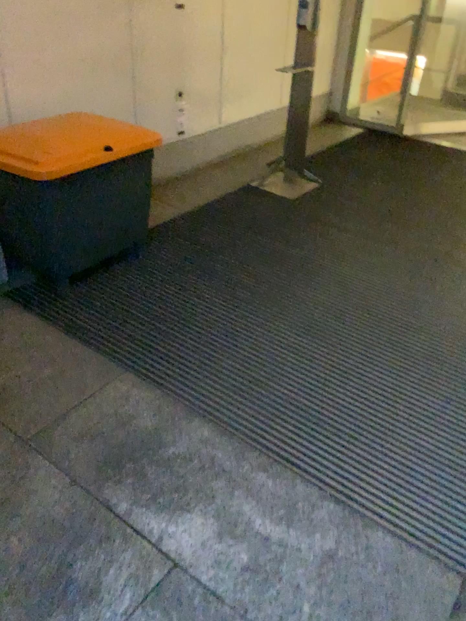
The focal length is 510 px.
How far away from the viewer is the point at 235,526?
5.17ft

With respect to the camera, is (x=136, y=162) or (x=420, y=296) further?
(x=420, y=296)

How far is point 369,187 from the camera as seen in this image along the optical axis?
13.5 feet

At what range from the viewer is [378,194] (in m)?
4.00

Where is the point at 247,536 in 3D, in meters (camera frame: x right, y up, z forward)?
(0.05, -0.70, 1.55)

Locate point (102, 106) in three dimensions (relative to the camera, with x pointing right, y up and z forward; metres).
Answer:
(-0.80, 1.21, 3.17)

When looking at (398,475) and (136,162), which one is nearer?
(398,475)

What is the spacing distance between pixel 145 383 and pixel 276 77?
3592 mm

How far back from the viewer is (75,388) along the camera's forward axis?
2.05 m

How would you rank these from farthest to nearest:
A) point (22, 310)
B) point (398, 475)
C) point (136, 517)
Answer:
1. point (22, 310)
2. point (398, 475)
3. point (136, 517)

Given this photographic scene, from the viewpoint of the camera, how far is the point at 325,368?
2.23 meters

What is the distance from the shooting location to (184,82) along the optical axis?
3674 millimetres

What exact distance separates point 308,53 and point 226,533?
315 cm

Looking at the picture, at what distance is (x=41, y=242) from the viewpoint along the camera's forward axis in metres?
2.38

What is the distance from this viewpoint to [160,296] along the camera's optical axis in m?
2.65

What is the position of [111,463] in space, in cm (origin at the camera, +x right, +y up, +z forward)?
(-41, -54, 175)

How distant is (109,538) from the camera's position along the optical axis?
152 centimetres

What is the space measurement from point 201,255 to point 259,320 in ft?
2.34

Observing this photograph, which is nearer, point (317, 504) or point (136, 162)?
point (317, 504)

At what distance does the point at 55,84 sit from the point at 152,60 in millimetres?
773

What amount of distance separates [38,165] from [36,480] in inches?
50.3

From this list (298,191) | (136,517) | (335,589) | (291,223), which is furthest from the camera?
(298,191)

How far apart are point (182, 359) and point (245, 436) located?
509 mm
